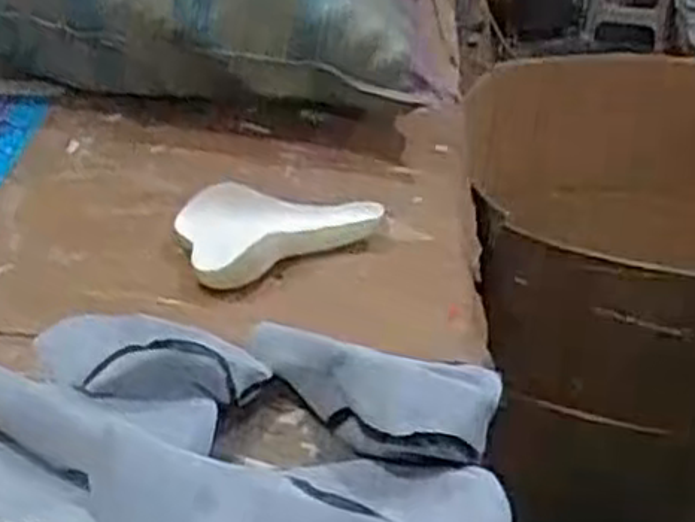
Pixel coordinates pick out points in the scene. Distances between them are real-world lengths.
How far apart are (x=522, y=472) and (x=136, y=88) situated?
948 millimetres

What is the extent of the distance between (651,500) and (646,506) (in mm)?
14

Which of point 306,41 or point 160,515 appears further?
point 306,41

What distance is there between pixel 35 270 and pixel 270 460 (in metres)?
0.463

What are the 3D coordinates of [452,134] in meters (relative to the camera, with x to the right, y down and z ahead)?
(0.173, -0.210, 1.686)

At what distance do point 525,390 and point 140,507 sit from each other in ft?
3.122

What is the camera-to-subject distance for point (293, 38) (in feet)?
5.089

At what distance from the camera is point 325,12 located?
152.9 cm

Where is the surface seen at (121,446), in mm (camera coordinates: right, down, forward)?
(-197, 161, 872)

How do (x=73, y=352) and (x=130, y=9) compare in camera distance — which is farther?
(x=130, y=9)

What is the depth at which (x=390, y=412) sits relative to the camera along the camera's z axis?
97.8cm

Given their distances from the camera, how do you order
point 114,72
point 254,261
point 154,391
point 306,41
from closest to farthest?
1. point 154,391
2. point 254,261
3. point 306,41
4. point 114,72

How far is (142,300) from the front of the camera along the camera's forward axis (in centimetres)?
124.6

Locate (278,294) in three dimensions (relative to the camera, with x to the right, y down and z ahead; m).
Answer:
(-0.089, 0.043, 1.290)

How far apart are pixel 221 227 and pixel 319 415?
395 mm

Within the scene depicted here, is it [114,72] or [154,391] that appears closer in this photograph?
[154,391]

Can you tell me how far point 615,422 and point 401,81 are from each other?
665 millimetres

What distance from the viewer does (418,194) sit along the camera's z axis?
152.0 centimetres

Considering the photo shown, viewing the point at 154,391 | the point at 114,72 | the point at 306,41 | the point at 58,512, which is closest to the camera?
the point at 58,512

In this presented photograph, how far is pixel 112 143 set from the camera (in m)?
1.628

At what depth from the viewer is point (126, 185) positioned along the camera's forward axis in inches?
59.89

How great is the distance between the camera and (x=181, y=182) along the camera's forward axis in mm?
1545

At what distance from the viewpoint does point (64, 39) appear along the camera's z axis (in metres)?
1.708
